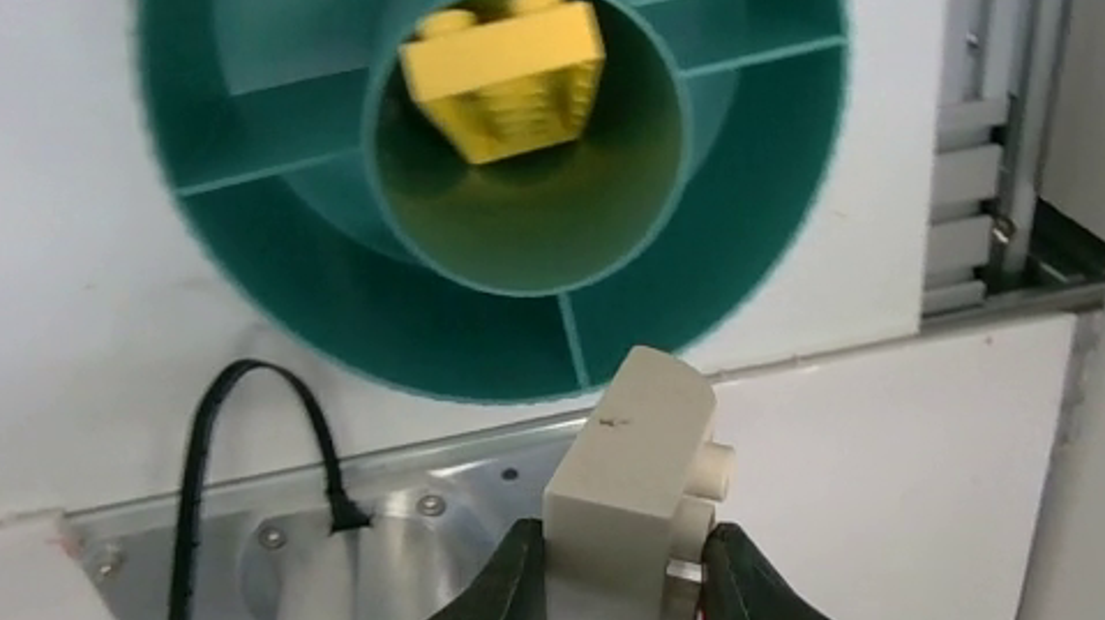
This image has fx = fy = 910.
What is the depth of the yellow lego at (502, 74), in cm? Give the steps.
Actual span ≈ 3.2 cm
Endpoints: (413, 99), (602, 48)
Span in the image = sqrt((602 - 413)^2 + (99 - 48)^2) = 196 px
Depth = focal length * actual span / span in the image = 910 * 3.2 / 196 = 14.9 cm
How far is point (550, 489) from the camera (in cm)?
13.0
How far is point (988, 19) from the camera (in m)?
0.322
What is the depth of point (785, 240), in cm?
22.3
